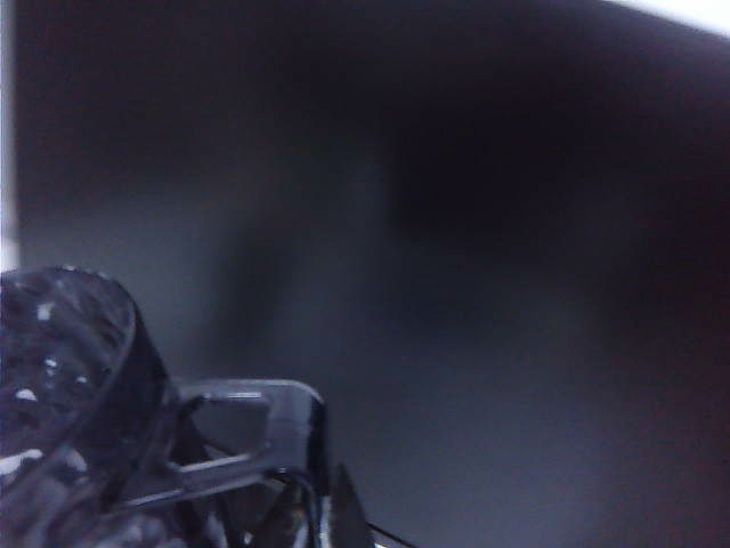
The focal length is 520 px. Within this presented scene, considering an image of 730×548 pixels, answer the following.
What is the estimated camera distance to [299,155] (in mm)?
234

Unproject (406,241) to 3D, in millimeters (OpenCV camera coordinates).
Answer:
(16, -14, 232)

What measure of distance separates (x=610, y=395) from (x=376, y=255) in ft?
0.40

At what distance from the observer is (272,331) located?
0.940ft

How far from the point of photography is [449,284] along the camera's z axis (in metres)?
0.23

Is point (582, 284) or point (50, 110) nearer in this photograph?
point (582, 284)

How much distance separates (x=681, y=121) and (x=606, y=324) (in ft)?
0.27

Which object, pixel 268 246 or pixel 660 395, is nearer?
pixel 660 395

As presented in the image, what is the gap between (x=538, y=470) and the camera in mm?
264

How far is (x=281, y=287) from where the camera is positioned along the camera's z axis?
0.27m

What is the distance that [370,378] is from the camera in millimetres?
276

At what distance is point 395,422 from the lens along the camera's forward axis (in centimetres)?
28.4

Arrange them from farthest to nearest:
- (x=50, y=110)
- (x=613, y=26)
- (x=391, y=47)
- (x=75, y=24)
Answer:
1. (x=50, y=110)
2. (x=75, y=24)
3. (x=391, y=47)
4. (x=613, y=26)

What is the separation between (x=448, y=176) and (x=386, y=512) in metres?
0.22

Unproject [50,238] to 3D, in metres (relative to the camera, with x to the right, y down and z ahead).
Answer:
(-0.197, -0.021, 0.320)

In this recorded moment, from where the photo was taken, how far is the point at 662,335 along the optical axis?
0.21 meters

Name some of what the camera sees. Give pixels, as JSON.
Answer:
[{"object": "black cup", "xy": [69, 400]}]

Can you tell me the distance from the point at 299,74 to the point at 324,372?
0.15 metres
